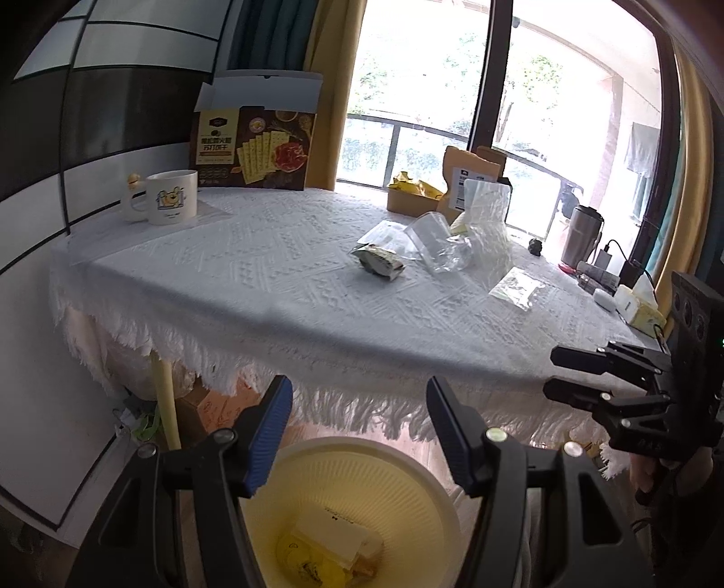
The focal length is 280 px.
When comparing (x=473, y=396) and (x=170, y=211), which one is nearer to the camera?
(x=473, y=396)

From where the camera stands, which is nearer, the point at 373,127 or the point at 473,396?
the point at 473,396

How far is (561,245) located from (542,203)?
41.7 cm

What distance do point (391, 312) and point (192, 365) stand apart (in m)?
0.23

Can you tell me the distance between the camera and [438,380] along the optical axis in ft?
0.36

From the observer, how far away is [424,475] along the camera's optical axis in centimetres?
26.4

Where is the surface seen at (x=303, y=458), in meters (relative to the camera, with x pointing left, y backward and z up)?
(0.059, -0.269, -0.164)

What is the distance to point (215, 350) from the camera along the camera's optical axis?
253 millimetres

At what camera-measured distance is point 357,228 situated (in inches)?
18.48

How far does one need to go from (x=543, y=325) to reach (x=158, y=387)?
0.69 meters

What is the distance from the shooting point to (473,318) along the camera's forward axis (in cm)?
28.2

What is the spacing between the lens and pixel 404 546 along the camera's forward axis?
263mm

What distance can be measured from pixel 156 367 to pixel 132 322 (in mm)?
220

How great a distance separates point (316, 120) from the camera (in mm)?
648

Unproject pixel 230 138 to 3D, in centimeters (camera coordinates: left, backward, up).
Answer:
(32.1, -55.2, 42.9)

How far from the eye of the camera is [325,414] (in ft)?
0.87

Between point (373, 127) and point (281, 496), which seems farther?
point (373, 127)
